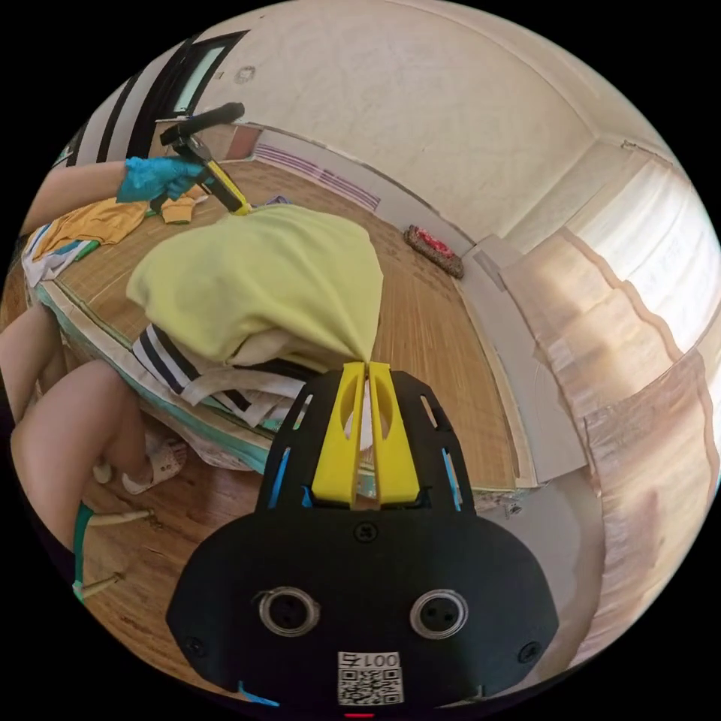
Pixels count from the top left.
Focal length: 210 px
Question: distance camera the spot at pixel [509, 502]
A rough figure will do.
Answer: 0.71 m

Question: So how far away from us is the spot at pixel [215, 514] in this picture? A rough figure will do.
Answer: 0.49 m

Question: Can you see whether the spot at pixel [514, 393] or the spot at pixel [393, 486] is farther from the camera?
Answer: the spot at pixel [514, 393]

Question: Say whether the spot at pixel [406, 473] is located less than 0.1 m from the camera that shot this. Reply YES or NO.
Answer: YES

